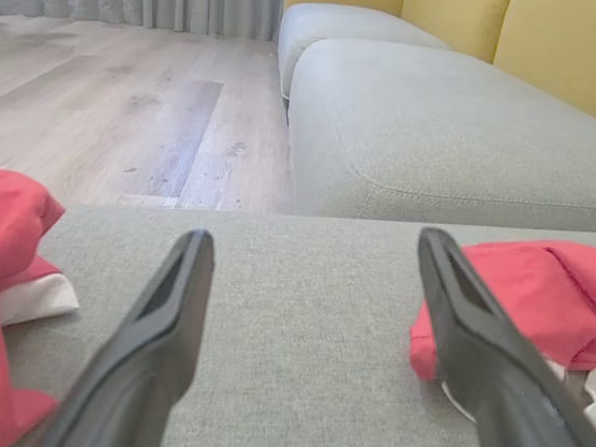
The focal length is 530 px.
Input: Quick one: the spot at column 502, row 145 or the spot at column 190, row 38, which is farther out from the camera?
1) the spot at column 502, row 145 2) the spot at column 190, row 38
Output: 2
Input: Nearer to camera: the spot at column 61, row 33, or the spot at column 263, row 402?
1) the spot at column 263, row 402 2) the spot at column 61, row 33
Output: 1
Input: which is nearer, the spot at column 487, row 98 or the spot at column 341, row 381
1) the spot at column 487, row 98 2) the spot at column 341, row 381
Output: 2
